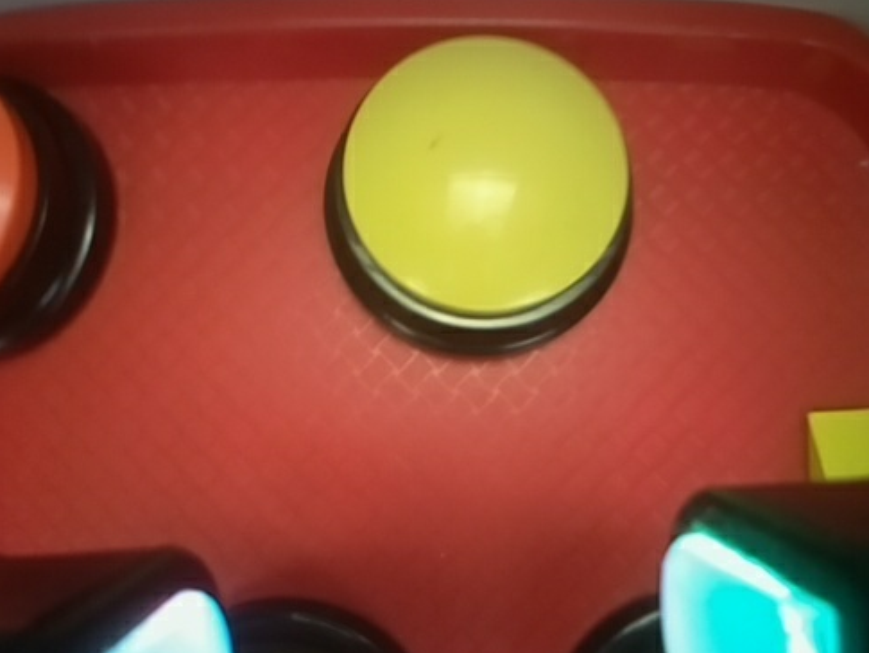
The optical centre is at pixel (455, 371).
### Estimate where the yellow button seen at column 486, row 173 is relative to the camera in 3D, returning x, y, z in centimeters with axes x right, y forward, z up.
0.7, 13.9, 4.7

